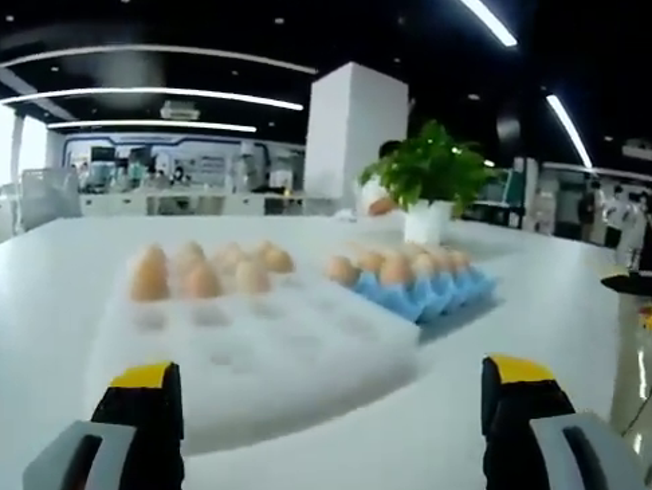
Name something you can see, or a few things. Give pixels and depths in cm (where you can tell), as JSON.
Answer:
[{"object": "white foam tray", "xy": [270, 340], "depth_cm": 20.1}, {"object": "blue egg tray", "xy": [432, 293], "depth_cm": 30.8}, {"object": "white table", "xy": [8, 306]}, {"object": "white pillar", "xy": [350, 138], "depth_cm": 335.5}, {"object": "potted green plant", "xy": [432, 179], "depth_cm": 71.6}]

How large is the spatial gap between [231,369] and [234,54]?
402.7cm

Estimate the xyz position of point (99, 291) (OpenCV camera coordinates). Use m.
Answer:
(-0.289, 0.064, 0.277)

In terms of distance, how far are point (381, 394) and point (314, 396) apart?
0.05m

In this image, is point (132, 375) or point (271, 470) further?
point (271, 470)

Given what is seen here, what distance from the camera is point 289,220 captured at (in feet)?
3.55

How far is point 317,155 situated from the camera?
3.88m

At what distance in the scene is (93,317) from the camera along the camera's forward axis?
0.720ft

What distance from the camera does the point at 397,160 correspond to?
0.77 metres

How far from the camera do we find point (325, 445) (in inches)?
5.39

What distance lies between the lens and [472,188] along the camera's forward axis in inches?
28.52

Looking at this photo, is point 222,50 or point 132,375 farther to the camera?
point 222,50

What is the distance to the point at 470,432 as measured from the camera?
13.9cm

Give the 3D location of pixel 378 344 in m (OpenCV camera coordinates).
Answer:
(0.041, 0.077, 0.208)

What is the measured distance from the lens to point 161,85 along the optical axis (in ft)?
11.98

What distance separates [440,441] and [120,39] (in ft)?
13.31

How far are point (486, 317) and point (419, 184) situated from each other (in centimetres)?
47.5

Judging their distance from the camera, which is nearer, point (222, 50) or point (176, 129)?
point (222, 50)
